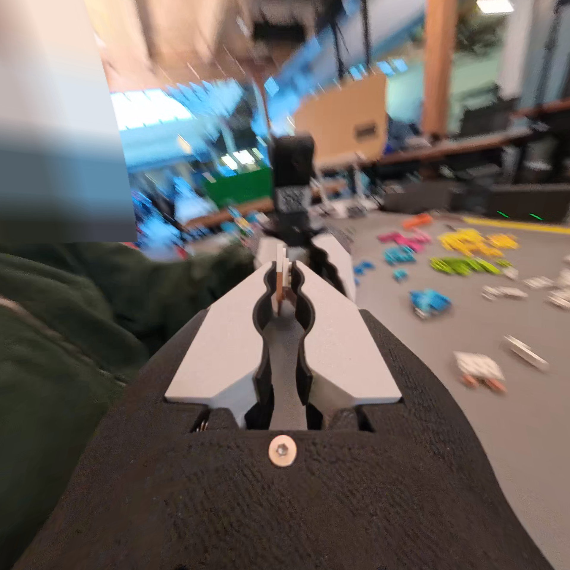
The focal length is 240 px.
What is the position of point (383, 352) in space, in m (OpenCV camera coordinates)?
(0.032, 0.022, 0.077)

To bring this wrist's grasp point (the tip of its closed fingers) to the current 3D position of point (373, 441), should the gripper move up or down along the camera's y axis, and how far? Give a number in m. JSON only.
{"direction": "down", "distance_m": 0.047}

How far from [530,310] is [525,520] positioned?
0.674 feet

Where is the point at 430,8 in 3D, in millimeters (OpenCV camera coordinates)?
(1345, -2556, 2213)

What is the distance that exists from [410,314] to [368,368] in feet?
0.80

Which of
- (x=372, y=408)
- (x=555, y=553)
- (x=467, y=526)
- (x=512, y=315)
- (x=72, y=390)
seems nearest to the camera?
(x=467, y=526)

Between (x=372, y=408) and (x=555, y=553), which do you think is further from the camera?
(x=555, y=553)

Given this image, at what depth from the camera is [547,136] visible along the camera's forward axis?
4.121 feet

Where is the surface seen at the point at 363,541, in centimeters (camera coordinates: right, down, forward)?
(1.3, 4.2, 3.9)

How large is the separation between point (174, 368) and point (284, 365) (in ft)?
0.63

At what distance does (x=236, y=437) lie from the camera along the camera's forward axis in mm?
52

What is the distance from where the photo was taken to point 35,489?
16.6 centimetres

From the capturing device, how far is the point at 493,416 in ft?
0.55

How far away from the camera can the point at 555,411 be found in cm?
16.2

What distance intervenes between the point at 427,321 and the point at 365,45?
8.051ft

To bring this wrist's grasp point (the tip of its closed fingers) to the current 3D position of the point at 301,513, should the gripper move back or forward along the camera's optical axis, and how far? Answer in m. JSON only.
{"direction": "back", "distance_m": 0.111}

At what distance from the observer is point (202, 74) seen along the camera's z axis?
4967 mm

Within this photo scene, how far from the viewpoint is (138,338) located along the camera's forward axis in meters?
0.35

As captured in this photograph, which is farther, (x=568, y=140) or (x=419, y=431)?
(x=568, y=140)

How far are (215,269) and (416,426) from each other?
0.33 metres

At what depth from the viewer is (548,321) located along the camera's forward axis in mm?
230

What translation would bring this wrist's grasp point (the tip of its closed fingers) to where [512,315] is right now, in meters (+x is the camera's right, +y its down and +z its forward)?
(0.236, 0.045, 0.095)

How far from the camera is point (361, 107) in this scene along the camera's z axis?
0.73 m

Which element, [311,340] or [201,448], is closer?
[201,448]

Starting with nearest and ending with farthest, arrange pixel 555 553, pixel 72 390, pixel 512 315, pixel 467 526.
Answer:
pixel 467 526 < pixel 555 553 < pixel 72 390 < pixel 512 315

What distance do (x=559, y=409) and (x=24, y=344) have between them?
0.41m

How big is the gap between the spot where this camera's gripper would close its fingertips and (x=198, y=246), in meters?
0.75
